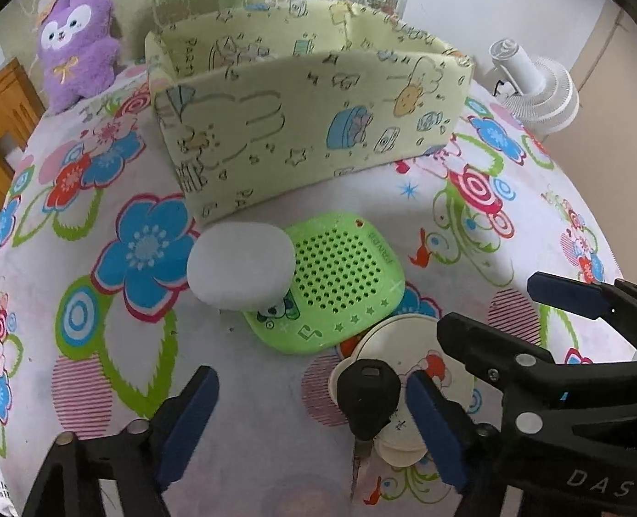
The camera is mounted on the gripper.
1. Is pixel [355, 267] nearer to the camera than the black key at [369, 397], or the other way round? Use a full sentence.
Between the black key at [369, 397] and pixel [355, 267], the one closer to the camera is the black key at [369, 397].
2. Please tell me the depth of pixel [162, 311] as seen from the camera. Use cm. Round it. Use a full sentence.
Relative to the camera, pixel [162, 311] sits at a depth of 14 cm.
3. Where along the depth axis is pixel [188, 180], counting from the camera in cm? Round it. Use a full sentence.
In camera coordinates, pixel [188, 180] has a depth of 13 cm.
4. Given pixel [312, 465] and pixel [455, 169], return the one closer to the camera. Use a full sentence.
For pixel [312, 465] versus pixel [455, 169], closer to the camera is pixel [312, 465].
